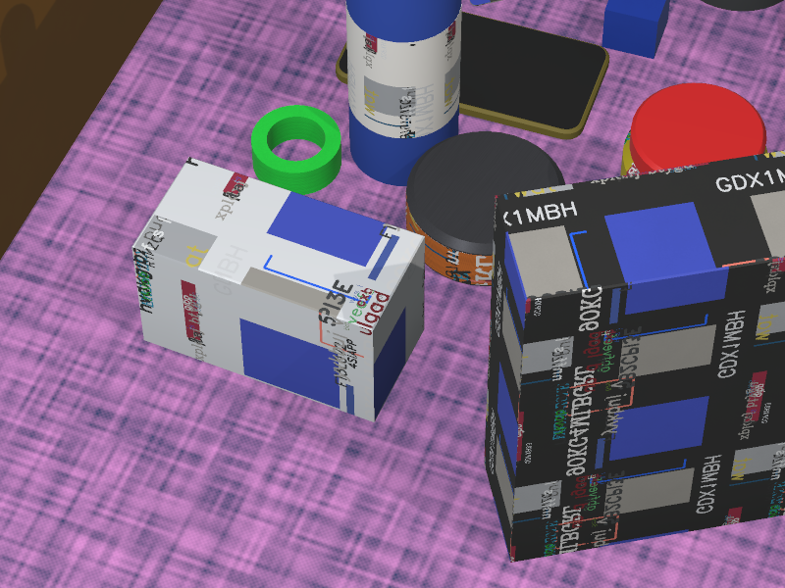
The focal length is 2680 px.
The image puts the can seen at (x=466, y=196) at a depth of 1.41 m.
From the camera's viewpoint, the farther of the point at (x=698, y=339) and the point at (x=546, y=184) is the point at (x=546, y=184).
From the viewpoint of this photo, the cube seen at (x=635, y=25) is 1.50 m away.
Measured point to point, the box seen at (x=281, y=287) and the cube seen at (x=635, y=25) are 0.30 m apart.
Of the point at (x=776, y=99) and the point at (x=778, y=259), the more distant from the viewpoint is the point at (x=776, y=99).
